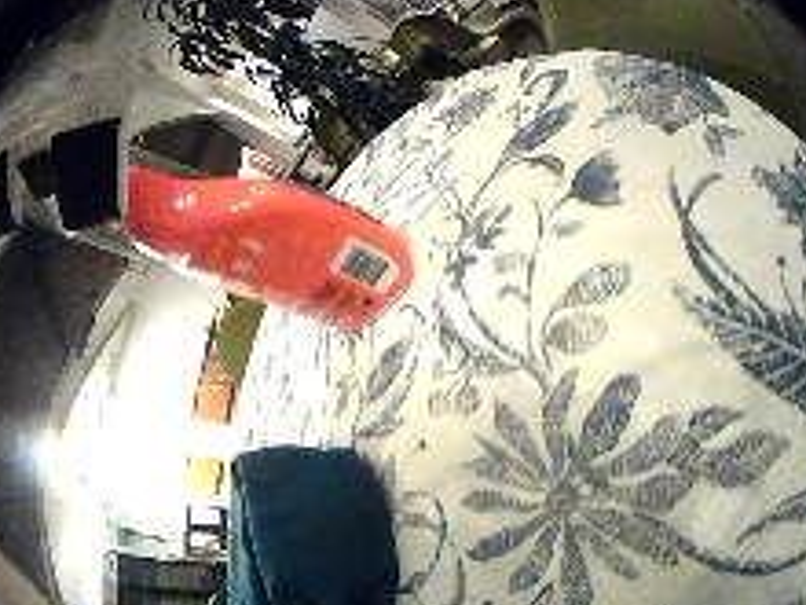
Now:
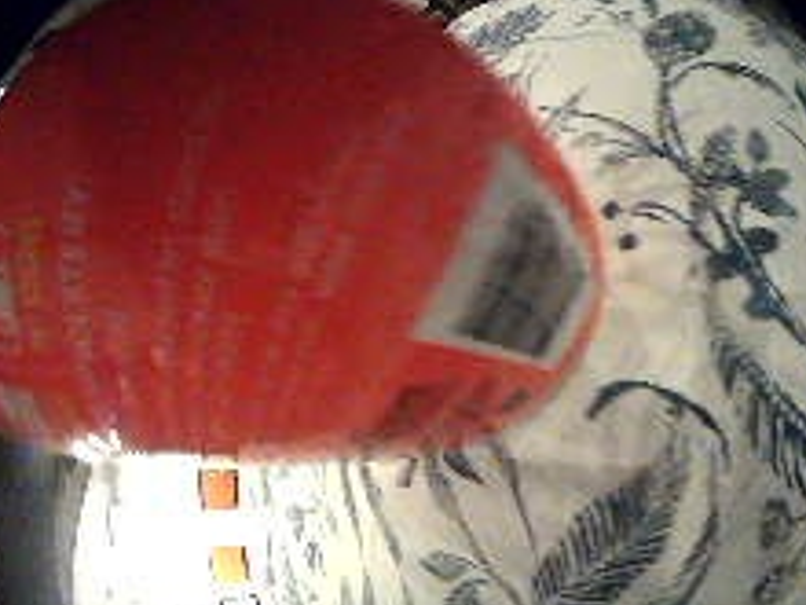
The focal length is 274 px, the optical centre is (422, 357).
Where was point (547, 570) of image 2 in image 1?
[371, 375]
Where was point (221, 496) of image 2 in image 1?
[214, 411]
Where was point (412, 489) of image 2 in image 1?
[342, 347]
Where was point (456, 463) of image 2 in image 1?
[359, 334]
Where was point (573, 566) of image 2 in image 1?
[378, 373]
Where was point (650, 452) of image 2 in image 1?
[406, 329]
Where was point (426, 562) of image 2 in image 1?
[337, 382]
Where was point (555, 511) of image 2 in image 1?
[379, 350]
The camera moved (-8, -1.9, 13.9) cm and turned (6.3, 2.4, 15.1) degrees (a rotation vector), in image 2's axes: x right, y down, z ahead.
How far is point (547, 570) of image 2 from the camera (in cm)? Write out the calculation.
Same point in image 1: (371, 375)
Lens distortion: too large to triangulate
Depth ≈ 6.8 cm
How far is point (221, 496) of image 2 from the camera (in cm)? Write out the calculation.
Same point in image 1: (214, 411)
Lens distortion: too large to triangulate
Depth ≈ 335.2 cm
